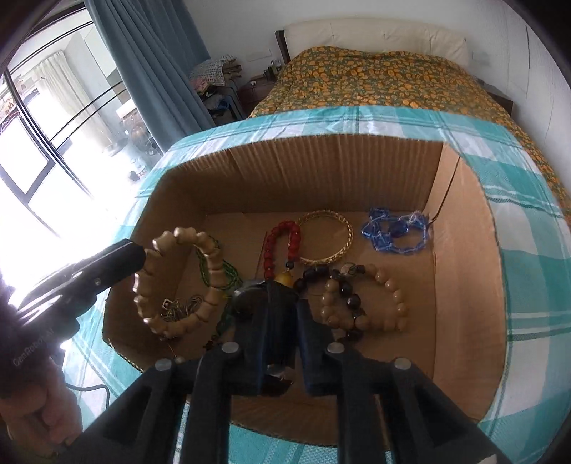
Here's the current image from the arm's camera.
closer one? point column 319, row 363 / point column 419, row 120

Point column 319, row 363

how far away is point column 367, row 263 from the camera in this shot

Roughly 18.7 centimetres

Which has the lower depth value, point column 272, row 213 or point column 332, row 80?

Point column 272, row 213

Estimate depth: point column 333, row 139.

Roughly 15.6 centimetres

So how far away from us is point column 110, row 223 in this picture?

Roughly 129.9 centimetres

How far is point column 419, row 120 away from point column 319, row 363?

Roughly 42.2 centimetres

